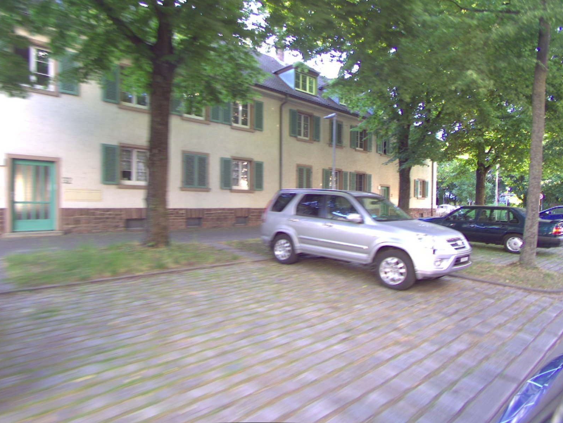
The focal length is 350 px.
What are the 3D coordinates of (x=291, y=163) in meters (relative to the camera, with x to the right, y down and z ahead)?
(0.51, -2.42, 18.27)

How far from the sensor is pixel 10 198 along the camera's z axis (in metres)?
9.97

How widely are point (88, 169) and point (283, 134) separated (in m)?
9.55

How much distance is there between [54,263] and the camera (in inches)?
244

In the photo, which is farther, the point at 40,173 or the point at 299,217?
the point at 40,173

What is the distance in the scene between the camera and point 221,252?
8.44m

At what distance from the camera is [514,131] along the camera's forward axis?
2086cm

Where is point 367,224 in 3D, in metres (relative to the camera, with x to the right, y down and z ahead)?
(1.54, 0.23, 6.44)

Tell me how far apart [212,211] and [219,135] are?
3.23 m

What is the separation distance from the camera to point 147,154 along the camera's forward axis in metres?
8.08

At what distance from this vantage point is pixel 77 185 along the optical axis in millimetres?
11269

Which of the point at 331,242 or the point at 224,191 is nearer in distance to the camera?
the point at 331,242

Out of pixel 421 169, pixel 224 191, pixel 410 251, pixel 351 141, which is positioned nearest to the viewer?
pixel 410 251

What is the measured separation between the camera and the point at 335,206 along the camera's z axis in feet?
24.2

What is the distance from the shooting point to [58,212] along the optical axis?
10871mm

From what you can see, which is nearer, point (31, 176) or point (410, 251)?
point (410, 251)

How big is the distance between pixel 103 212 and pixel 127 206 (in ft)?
2.89

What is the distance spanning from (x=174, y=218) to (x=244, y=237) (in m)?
3.87

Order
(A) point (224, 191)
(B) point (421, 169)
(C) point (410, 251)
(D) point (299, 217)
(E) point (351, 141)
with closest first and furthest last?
1. (C) point (410, 251)
2. (D) point (299, 217)
3. (A) point (224, 191)
4. (E) point (351, 141)
5. (B) point (421, 169)

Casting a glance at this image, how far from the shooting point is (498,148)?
69.4 ft

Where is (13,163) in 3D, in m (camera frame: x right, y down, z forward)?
(-8.16, -1.42, 10.11)

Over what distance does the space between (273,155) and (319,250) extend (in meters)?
10.8

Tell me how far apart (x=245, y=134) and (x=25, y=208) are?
30.1 feet
